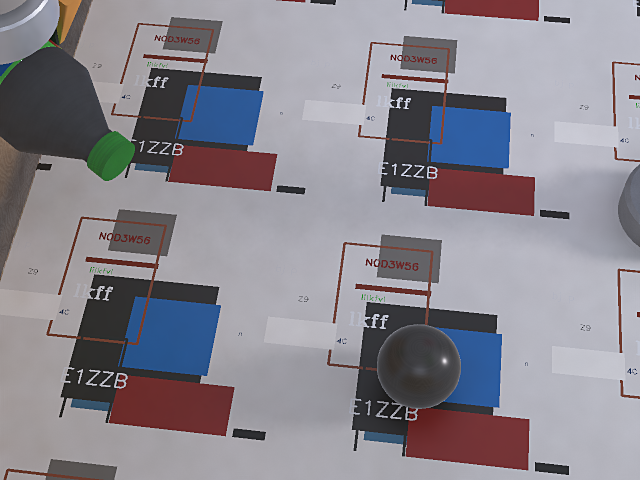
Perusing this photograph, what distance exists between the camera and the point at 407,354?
81.8cm

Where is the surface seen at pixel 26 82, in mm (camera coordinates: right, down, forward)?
(-182, -98, 662)

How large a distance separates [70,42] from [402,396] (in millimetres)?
564

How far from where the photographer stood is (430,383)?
2.674ft

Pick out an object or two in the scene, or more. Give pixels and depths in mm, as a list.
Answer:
- bottle (59, 112): 667 mm

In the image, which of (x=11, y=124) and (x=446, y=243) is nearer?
(x=11, y=124)

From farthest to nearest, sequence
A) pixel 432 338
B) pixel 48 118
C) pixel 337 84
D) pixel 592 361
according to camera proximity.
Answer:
pixel 337 84 > pixel 592 361 > pixel 432 338 > pixel 48 118

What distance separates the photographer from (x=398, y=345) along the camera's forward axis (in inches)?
32.49

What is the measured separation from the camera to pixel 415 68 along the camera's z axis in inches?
41.60

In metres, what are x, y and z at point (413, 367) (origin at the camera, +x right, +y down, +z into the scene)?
(0.071, 0.097, 0.814)

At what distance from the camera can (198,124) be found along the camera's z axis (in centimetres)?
102.4

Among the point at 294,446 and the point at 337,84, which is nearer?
the point at 294,446

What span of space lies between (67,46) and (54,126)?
492 mm

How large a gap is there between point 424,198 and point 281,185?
5.19 inches

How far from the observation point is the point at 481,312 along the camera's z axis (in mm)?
909

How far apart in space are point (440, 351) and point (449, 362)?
0.037 feet

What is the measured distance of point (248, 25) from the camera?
42.97 inches

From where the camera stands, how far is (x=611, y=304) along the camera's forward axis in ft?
2.99
